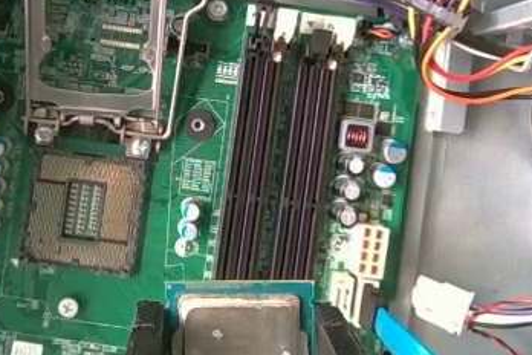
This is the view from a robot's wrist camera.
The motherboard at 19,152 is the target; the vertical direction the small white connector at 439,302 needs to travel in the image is up.
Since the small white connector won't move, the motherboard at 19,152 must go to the right in the image to meet it.
